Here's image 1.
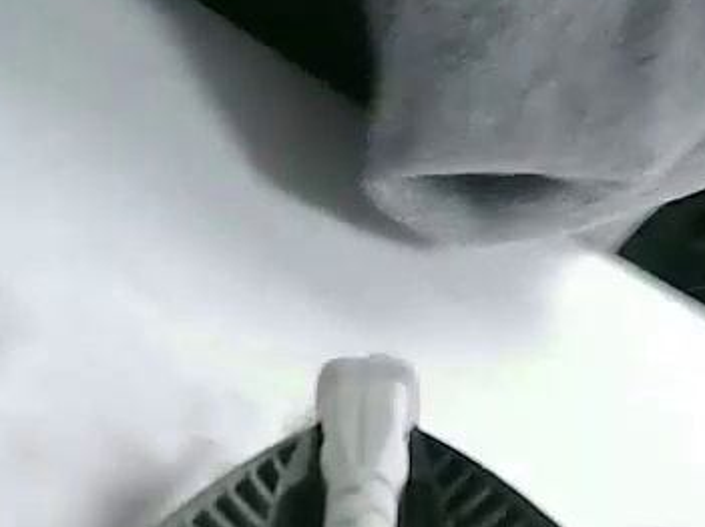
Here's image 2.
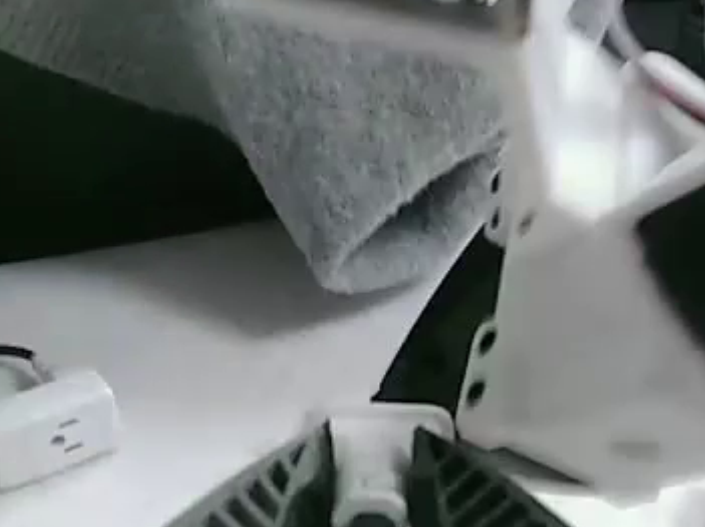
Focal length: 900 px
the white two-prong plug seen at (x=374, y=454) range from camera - 13 cm
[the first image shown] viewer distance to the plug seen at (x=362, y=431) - 12 cm
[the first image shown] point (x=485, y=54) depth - 35 cm
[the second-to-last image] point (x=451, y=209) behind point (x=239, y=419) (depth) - 11 cm
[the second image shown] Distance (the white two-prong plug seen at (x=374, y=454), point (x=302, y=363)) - 29 cm
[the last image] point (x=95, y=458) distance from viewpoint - 36 cm
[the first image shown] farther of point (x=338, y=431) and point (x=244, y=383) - point (x=244, y=383)
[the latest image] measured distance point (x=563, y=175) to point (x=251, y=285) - 34 cm
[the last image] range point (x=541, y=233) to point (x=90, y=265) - 38 cm
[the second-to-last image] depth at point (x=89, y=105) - 34 cm
